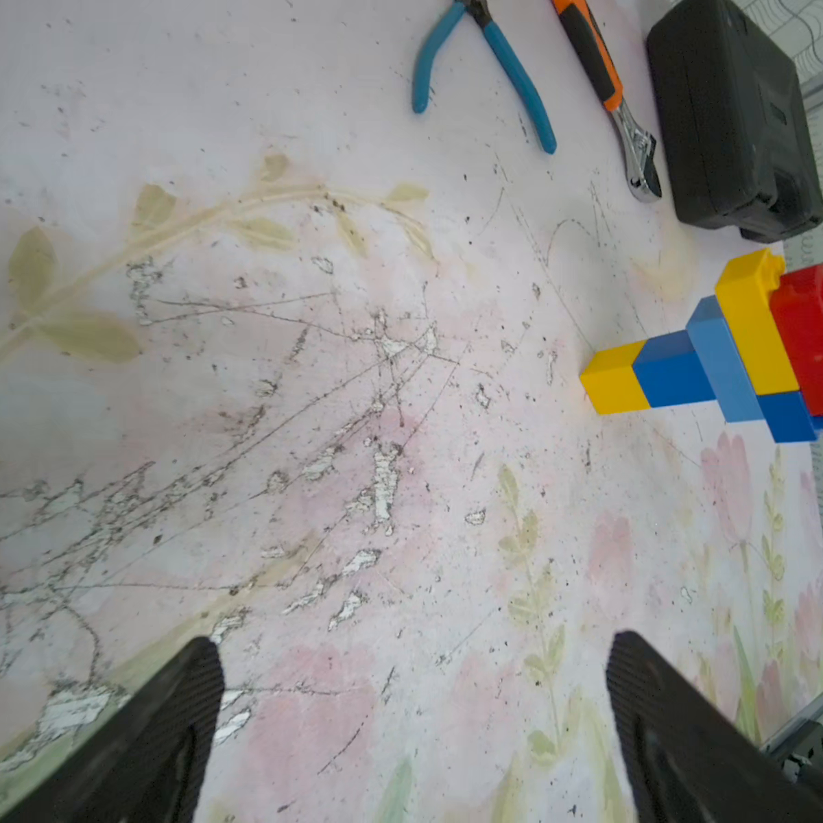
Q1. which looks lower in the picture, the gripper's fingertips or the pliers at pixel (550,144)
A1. the gripper's fingertips

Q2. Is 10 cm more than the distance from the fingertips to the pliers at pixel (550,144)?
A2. no

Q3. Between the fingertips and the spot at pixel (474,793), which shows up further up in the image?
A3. the fingertips

